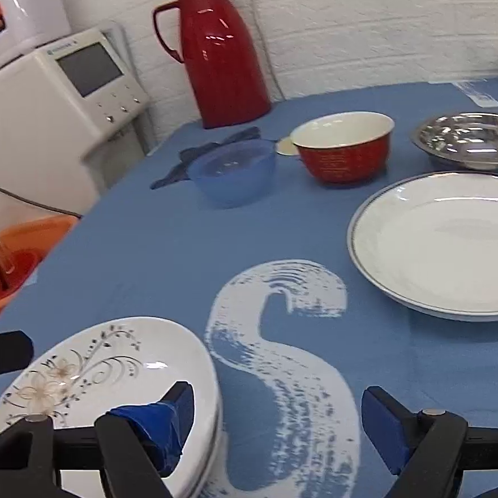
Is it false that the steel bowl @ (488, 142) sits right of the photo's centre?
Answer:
no
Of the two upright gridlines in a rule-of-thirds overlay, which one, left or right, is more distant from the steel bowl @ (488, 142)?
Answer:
left
